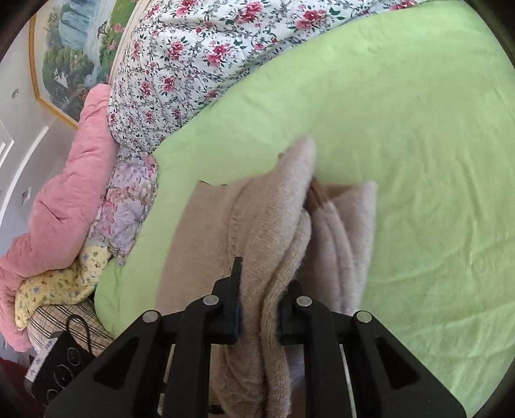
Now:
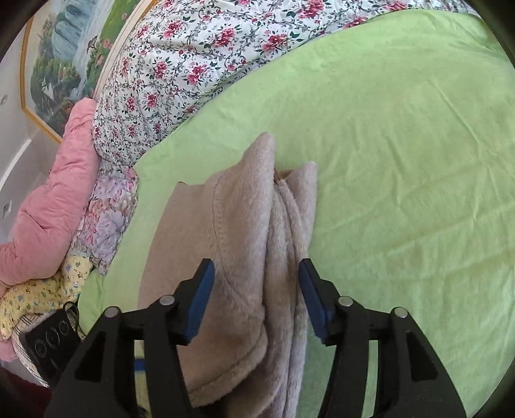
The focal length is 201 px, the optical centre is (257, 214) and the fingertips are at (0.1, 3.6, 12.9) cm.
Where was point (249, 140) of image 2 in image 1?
[283, 134]
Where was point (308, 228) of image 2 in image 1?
[363, 278]
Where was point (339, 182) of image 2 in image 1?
[404, 216]
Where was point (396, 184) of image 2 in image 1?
[471, 234]
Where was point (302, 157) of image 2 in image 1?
[355, 169]
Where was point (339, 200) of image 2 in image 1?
[402, 242]
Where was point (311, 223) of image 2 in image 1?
[366, 271]
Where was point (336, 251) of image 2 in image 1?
[392, 312]
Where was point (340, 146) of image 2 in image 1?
[405, 162]
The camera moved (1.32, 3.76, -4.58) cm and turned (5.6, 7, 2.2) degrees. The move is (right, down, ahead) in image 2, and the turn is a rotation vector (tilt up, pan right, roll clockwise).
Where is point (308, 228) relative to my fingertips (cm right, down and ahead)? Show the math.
Match in image 1: (363, 278)
Lens distortion: too large to triangulate
Depth: about 15.5 cm
Right of the camera: about 4.1 cm
Down from the camera: about 1.1 cm
Offset = (right, down, depth) - fingertips = (4.1, 1.1, 15.5) - (0.1, 3.6, 12.9) = (4.0, -2.5, 2.6) cm
Is that point where the fingertips would close? no
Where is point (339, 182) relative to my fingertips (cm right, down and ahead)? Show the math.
Match in image 1: (404, 216)
Lens distortion: noticeable, but triangulation still works here
Without the rotation = (404, 216) rotated by (-5.6, -7, -2.2) degrees = (370, 230)
Disparity in y = 230 - 182 = 48 px
Pixels from centre = 230 - 214 = 16 px
Depth = (focal length * move down - pixels from centre * move ahead) / disparity = (201 * 3.76 - 16 * (-4.58)) / 48 = (755.76 - (-73.28)) / 48 = 829.04 / 48 = 17.3 cm
Right of the camera: about 7.7 cm
Down from the camera: about -3.0 cm
Offset = (right, down, depth) - fingertips = (7.7, -3.0, 17.3) - (0.1, 3.6, 12.9) = (7.6, -6.6, 4.4) cm
Is that point where the fingertips would close? no
